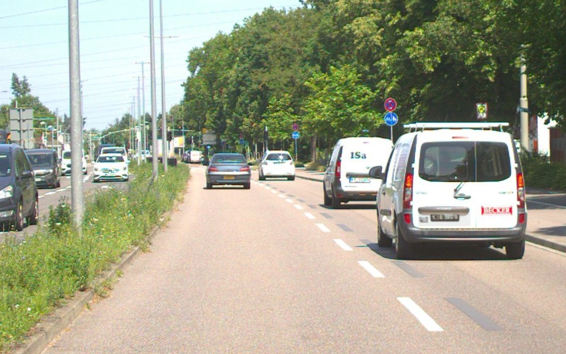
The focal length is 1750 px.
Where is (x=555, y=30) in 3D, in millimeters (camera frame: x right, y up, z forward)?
(7596, 4059, 48793)

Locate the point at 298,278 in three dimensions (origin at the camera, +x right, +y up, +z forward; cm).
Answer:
(18, -117, 2028)

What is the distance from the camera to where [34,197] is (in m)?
34.0

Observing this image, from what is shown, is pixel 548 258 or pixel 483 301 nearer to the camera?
pixel 483 301

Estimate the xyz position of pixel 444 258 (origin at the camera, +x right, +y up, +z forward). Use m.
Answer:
(2.27, -1.13, 24.61)

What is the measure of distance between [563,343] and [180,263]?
34.0 ft

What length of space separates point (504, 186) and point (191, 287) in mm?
5372

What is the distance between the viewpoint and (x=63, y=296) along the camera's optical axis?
15319mm

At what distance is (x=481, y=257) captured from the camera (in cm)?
2483

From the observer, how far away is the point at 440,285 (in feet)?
64.0

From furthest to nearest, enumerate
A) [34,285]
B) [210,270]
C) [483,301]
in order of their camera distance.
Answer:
[210,270] → [483,301] → [34,285]

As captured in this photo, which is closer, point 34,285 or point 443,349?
point 443,349

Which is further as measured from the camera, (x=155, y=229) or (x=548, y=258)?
(x=155, y=229)

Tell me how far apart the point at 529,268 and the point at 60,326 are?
961 cm

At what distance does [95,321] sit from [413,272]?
6619 millimetres

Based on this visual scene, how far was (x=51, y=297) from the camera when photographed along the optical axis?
1507 cm

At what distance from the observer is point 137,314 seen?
1603 centimetres

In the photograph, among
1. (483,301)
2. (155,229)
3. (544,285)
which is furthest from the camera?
(155,229)

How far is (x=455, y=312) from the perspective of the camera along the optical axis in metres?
16.1

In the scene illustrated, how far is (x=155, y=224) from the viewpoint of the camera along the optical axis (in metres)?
29.8

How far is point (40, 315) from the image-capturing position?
13.9m

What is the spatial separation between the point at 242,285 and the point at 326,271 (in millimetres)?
2415

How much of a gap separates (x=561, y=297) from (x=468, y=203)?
5.03 m
